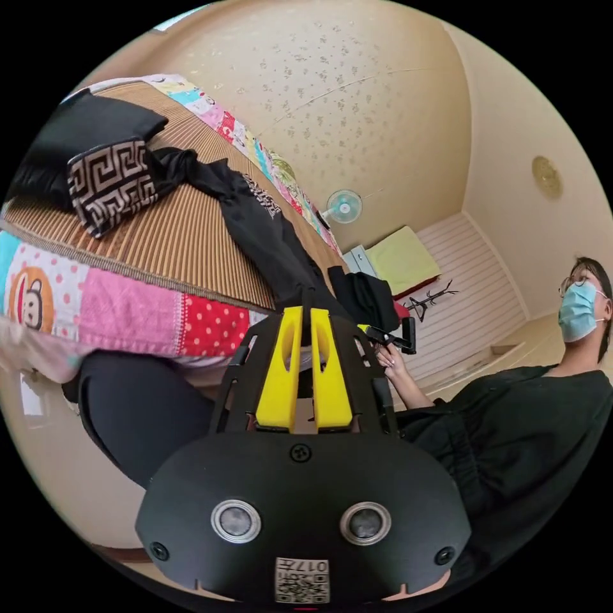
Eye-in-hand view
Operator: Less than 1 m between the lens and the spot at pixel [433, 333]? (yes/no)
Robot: no
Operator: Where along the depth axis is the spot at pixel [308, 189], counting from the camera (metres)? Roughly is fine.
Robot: 2.2
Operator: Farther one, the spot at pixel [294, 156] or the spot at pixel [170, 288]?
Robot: spot at pixel [294, 156]
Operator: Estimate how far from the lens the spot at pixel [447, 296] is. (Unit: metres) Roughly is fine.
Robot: 3.1
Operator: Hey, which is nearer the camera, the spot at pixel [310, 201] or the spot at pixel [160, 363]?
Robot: spot at pixel [160, 363]
